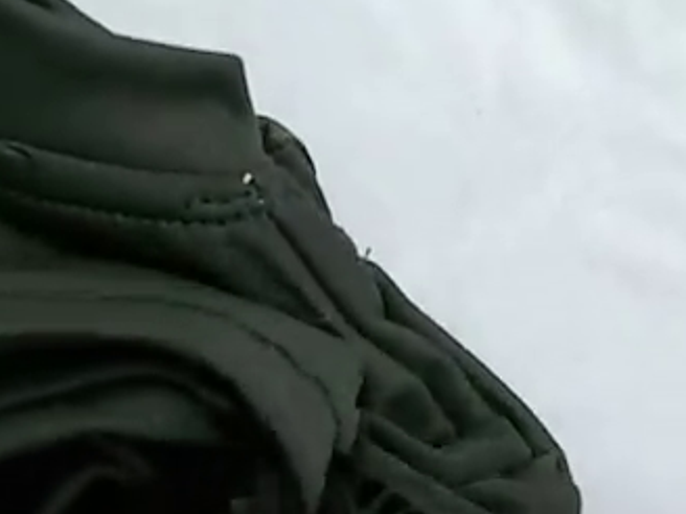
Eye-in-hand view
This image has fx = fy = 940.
1. Work out how far the spot at (x=618, y=201) is from the camera's viewpoint.
about 166 millimeters
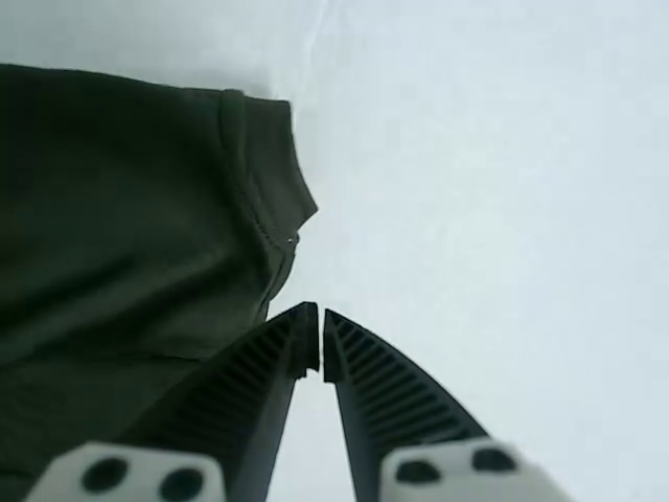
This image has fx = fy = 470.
2. Work out how far the spot at (x=298, y=388) is from the camera's viewpoint.
about 219 millimeters
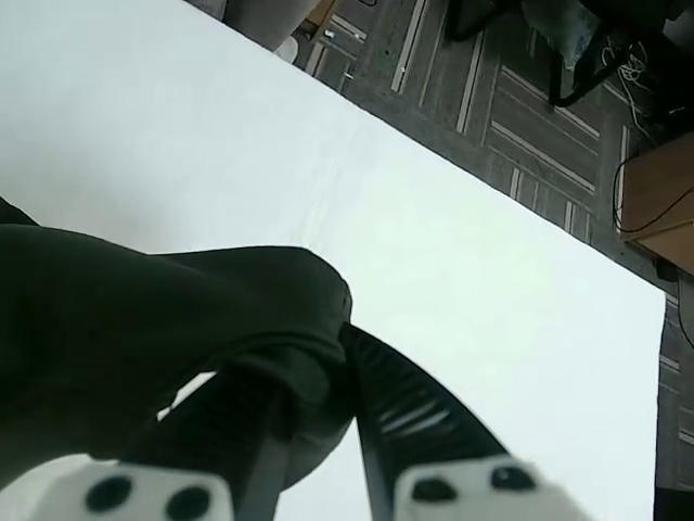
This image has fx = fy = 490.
3. Work out how far the spot at (x=297, y=498) is from the camera's viewpoint.
about 296 millimeters
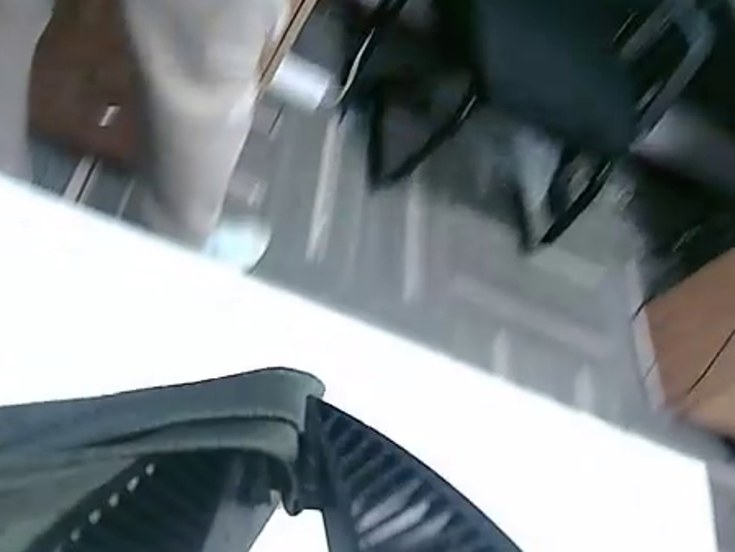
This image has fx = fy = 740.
4. Work out how far the spot at (x=288, y=547) is from the camera's viewpoint.
about 379 millimeters
